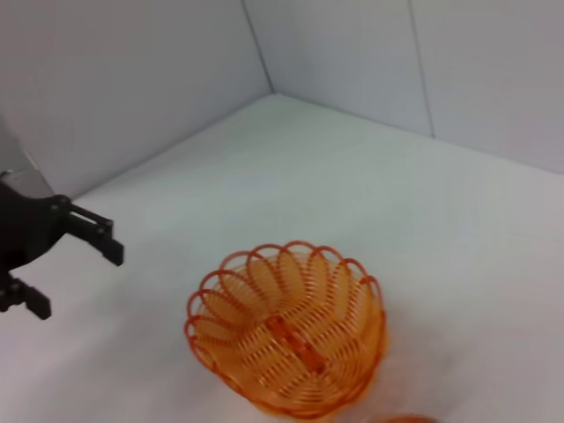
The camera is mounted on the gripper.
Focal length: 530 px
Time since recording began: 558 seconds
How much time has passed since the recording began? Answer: 558 seconds
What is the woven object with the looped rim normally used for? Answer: Holding or carrying small items
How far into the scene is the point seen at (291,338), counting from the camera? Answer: I'd estimate 40.4 cm.
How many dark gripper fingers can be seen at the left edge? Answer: There are two dark gripper fingers.
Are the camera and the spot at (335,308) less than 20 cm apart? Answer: no
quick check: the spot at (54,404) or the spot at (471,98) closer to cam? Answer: It looks like the spot at (54,404) is nearer.
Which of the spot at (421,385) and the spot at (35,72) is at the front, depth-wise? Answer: The spot at (421,385), I think.
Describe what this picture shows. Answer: An orange woven basket with a looped rim sits on a white surface with pale walls behind it, with a dark gripper at the left edge and part of another orange object at the bottom.
